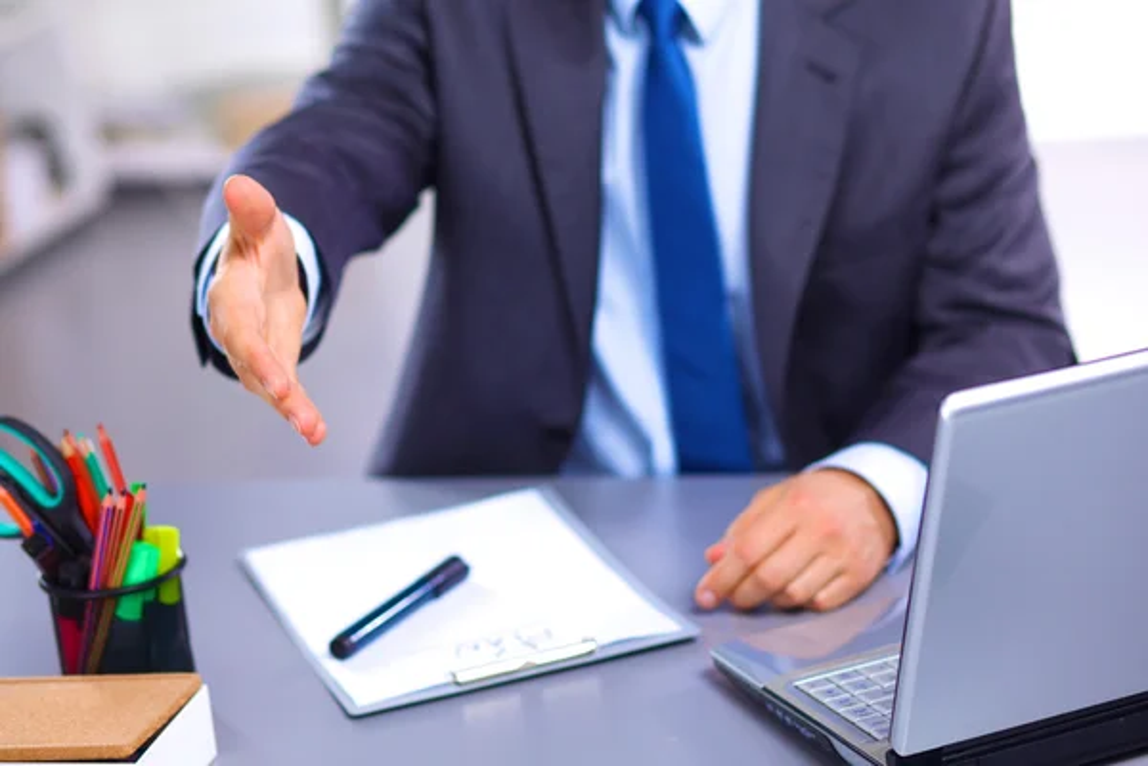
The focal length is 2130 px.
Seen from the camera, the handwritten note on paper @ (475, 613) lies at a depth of 144 centimeters.
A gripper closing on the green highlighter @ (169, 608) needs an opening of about 2 centimeters.
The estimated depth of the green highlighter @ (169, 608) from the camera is 134 centimeters.
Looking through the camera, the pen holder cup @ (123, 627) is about 133 centimeters away.
